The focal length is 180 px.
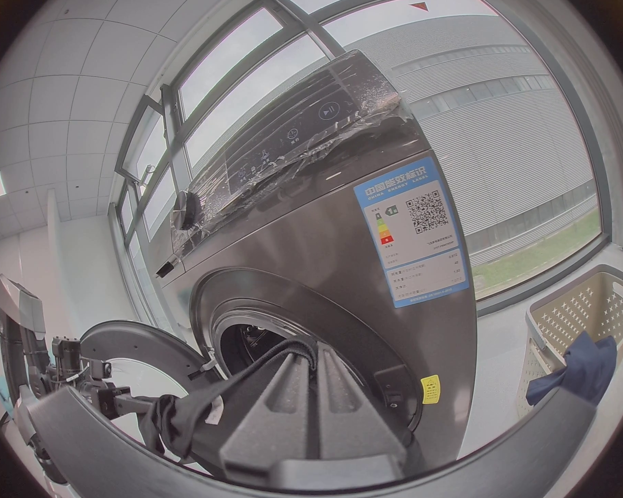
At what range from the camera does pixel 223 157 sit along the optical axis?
0.18 metres

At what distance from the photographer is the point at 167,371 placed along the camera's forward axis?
0.27 meters

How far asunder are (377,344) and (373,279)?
80 mm

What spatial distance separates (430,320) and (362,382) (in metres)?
0.12

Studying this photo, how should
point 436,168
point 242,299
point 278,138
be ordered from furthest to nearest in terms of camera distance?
1. point 242,299
2. point 278,138
3. point 436,168

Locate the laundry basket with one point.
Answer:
(571, 306)

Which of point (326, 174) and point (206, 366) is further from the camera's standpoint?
point (206, 366)

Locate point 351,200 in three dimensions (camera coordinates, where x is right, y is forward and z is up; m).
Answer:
(0.031, 0.135, 0.038)

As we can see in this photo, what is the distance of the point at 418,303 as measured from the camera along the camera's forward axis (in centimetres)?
13.2

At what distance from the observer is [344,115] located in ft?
0.37

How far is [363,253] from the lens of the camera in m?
0.14

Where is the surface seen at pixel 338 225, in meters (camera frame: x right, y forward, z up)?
(0.022, 0.145, 0.019)

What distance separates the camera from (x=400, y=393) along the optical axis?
0.17m

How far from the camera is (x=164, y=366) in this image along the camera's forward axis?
271mm

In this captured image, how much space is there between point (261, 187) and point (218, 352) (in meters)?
0.35

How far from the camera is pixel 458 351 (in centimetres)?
12.3

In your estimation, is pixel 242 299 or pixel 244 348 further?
pixel 244 348

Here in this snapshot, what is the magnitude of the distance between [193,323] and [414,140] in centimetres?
46.7
